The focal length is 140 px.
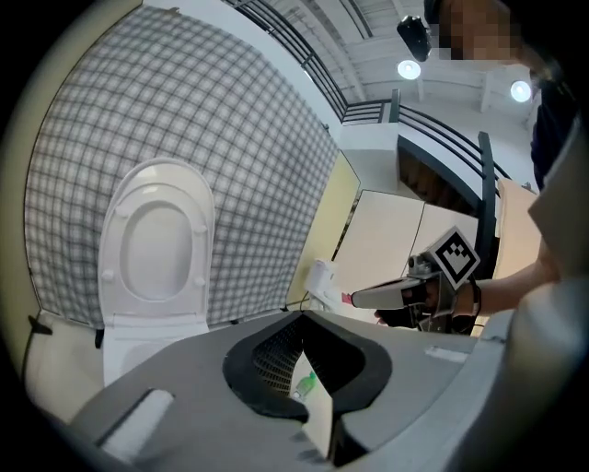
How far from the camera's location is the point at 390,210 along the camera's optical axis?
160.2 cm

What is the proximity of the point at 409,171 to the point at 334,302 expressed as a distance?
284.3 centimetres

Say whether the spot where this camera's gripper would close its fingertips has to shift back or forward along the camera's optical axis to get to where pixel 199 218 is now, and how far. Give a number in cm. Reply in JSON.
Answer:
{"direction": "forward", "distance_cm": 28.1}

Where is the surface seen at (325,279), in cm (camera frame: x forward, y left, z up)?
(129.5, -26.9, -40.7)

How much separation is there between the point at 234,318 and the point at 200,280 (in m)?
0.747

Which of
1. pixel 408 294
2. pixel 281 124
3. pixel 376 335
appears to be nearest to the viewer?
pixel 376 335

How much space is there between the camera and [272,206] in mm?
902

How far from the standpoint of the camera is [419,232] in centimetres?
134.7

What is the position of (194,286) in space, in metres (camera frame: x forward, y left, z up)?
(0.408, 0.360, -0.170)

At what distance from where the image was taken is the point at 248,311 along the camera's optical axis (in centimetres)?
104.2

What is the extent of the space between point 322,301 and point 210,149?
147.9 centimetres

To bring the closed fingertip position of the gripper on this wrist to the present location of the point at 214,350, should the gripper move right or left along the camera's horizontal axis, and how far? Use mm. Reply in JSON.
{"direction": "left", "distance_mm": 49}

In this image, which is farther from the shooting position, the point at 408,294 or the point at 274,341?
the point at 408,294

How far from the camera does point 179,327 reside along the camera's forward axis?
13.60 inches

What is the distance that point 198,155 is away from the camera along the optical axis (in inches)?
19.25

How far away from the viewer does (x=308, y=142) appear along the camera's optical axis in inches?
36.87

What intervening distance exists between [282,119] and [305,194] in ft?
1.871

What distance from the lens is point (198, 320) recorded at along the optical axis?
16.22 inches

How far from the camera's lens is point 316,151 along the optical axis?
1027 mm

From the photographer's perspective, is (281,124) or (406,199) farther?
(406,199)

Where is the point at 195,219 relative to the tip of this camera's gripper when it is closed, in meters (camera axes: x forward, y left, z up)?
(0.272, 0.331, 0.110)

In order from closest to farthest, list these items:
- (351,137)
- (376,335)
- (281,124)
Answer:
(376,335) < (281,124) < (351,137)

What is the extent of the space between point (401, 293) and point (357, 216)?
1874 mm

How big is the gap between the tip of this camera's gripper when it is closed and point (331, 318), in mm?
25

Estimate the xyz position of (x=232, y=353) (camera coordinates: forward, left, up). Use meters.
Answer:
(0.051, 0.031, -0.055)

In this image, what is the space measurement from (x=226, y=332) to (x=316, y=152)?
48.76 inches

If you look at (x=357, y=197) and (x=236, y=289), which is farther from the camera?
(x=357, y=197)
